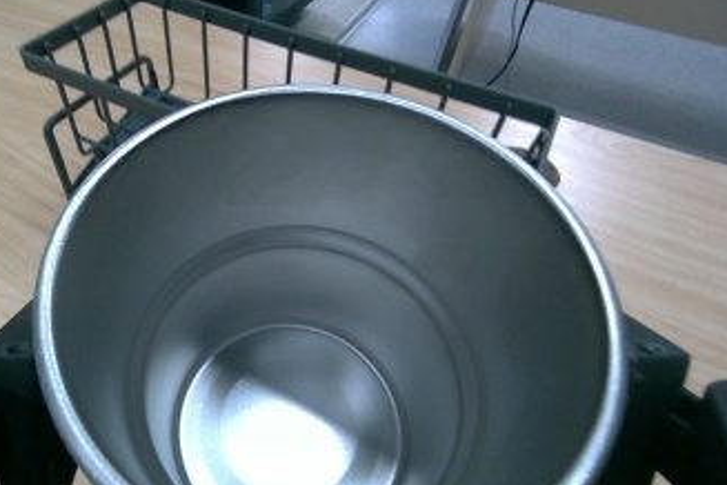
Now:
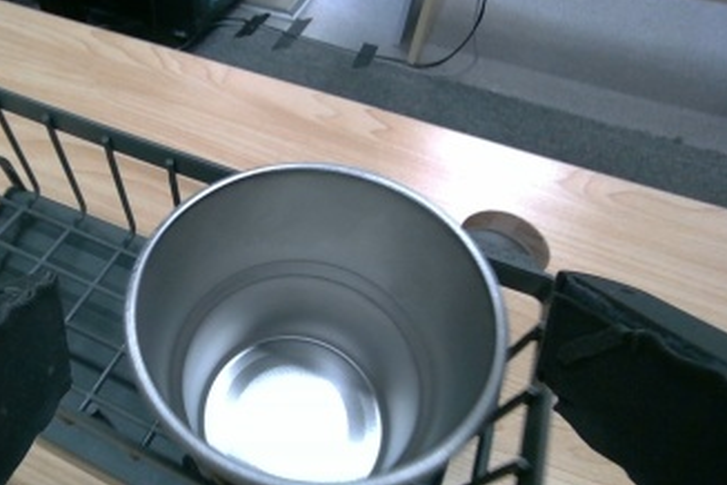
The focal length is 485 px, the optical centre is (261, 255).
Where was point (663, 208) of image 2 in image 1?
[658, 156]
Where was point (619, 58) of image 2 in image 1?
[647, 103]
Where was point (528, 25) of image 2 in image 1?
[559, 67]
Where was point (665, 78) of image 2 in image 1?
[693, 125]
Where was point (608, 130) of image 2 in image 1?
hidden
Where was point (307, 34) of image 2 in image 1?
hidden
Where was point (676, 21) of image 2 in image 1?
[706, 73]
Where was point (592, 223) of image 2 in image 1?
[597, 161]
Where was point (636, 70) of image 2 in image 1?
[664, 115]
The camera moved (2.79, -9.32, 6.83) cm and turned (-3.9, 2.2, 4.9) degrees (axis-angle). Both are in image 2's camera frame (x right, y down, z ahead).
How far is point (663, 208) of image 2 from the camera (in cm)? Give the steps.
Same point in image 1: (658, 156)
Lens distortion: small
With the camera's turn undone = (658, 156) rotated by (3.9, -2.2, -4.9) degrees = (624, 92)
Parallax in y = 92 − 208 = -116 px
Pixels from centre = 92 − 255 = -163 px
Depth = (focal length × move down − pixels from centre × move ahead) ÷ parallax = (485 × (-9.32) − (-163) × 6.83) ÷ (-116) = (-4520.2 − (-1113.29)) ÷ (-116) = -3406.91 ÷ (-116) = 29.4 cm
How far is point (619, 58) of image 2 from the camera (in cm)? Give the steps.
Same point in image 1: (647, 103)
Lens distortion: small
With the camera's turn undone = (647, 103) rotated by (3.9, -2.2, -4.9) degrees = (611, 39)
Parallax in y = 39 − 58 = -19 px
Pixels from centre = 39 − 255 = -216 px
Depth = (focal length × move down − pixels from centre × move ahead) ÷ parallax = (485 × (-9.32) − (-216) × 6.83) ÷ (-19) = (-4520.2 − (-1475.28)) ÷ (-19) = -3044.92 ÷ (-19) = 160.3 cm
